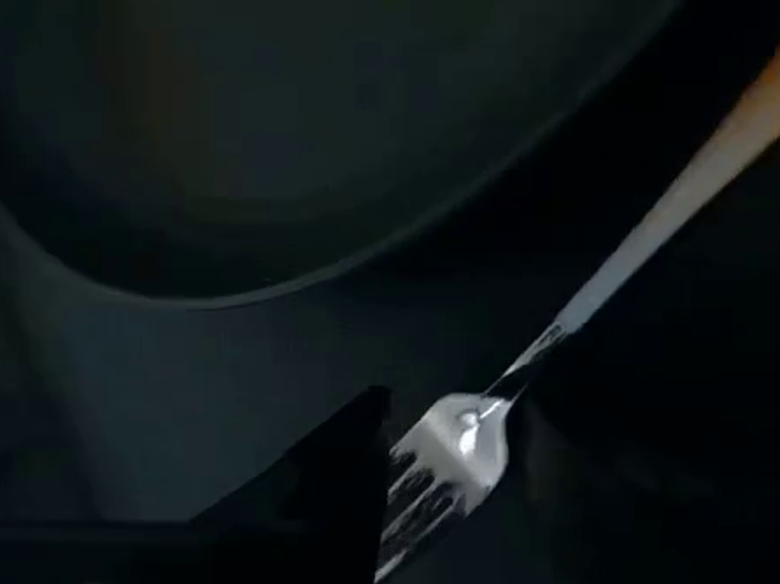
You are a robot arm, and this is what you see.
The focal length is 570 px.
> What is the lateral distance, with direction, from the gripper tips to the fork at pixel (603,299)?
2.5 centimetres right.
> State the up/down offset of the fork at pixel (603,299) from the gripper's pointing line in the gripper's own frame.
2.4 centimetres up.
